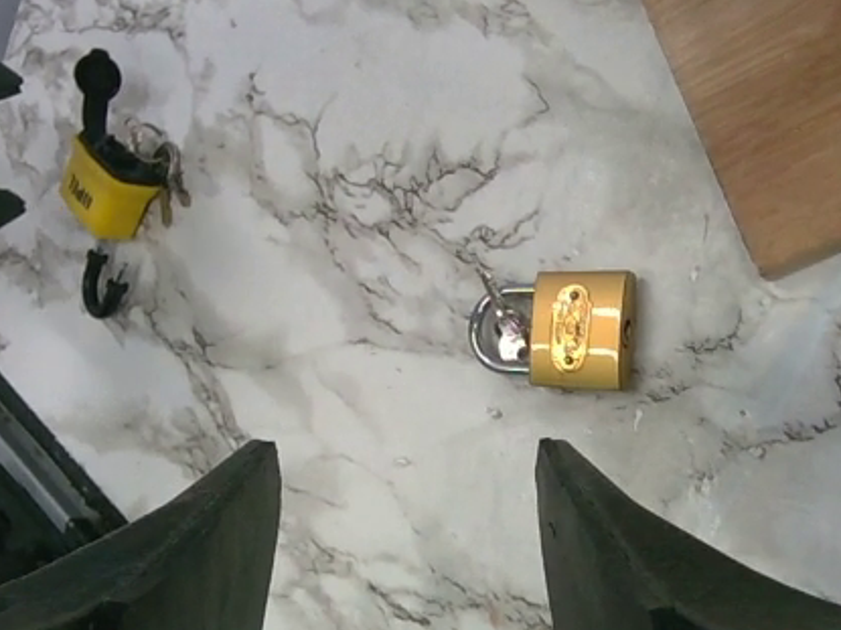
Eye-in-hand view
Q: How far must I push the gripper forward so the fingertips line up with the brass padlock @ (x=572, y=343)?
A: 7.8 cm
Q: Which way is the brass padlock @ (x=572, y=343), left or right of the gripper jaws?
A: right
